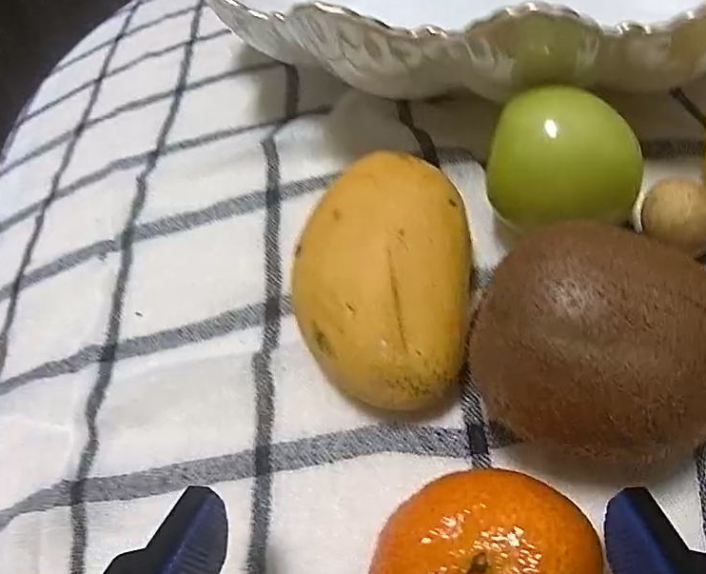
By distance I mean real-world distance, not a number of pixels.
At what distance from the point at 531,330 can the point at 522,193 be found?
0.057 metres

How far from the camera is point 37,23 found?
79.3cm

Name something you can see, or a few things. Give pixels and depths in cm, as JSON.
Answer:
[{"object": "mango", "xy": [383, 279], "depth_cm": 14.5}, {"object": "longan", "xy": [678, 214], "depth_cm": 15.1}, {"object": "kiwi", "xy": [604, 350], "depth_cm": 10.4}, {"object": "apple", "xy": [561, 155], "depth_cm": 14.8}, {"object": "cloth", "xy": [117, 417], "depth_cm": 17.3}, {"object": "bowl", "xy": [498, 27], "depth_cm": 14.7}]

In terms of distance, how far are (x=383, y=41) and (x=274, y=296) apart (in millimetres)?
87

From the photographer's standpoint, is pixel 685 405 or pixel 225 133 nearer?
pixel 685 405

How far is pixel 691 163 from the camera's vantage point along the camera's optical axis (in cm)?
18.6

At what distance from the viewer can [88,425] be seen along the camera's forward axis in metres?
0.174

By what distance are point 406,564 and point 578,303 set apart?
6.0cm

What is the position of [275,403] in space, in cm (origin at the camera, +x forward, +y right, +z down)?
(16.3, -2.2, 3.3)

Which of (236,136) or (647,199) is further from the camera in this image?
(236,136)

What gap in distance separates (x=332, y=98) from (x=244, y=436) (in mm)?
154

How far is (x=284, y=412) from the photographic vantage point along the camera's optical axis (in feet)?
0.529

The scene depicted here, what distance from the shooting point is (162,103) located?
0.281m

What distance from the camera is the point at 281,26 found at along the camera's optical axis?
188 mm

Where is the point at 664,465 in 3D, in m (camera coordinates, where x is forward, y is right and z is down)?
(0.127, 0.078, 0.044)

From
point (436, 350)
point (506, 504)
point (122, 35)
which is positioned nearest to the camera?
point (506, 504)

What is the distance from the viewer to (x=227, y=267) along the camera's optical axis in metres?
0.201

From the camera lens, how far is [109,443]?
16.8 centimetres
